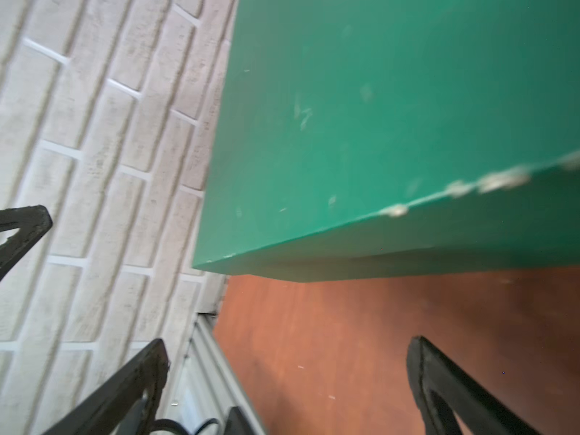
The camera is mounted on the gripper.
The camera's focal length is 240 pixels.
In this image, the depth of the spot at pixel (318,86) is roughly 11 cm.
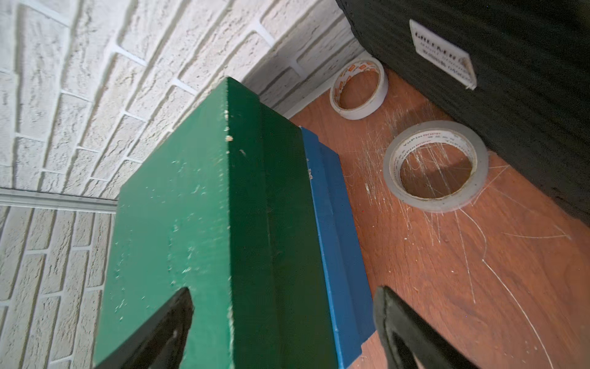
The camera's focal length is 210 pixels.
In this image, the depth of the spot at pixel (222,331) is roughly 13 cm.
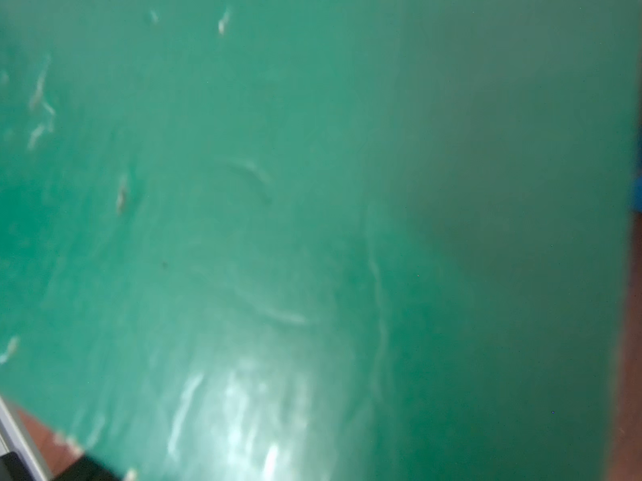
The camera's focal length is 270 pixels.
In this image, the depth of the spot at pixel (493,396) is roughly 14 cm.
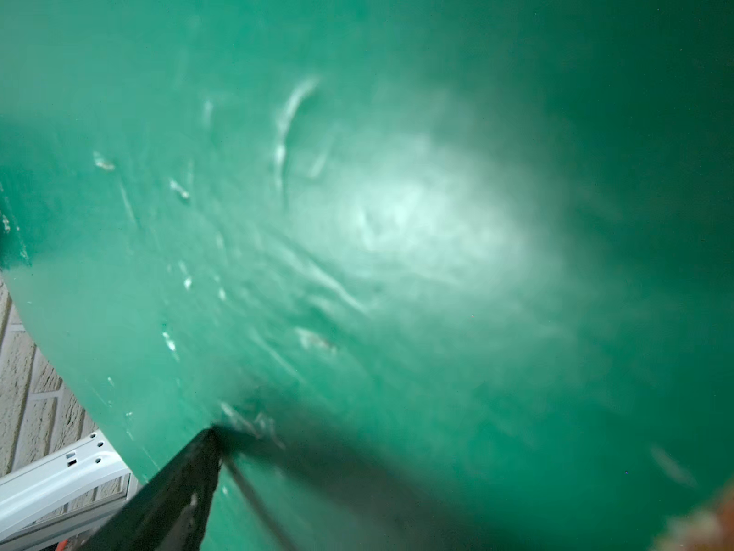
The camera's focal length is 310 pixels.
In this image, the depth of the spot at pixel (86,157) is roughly 7 cm.
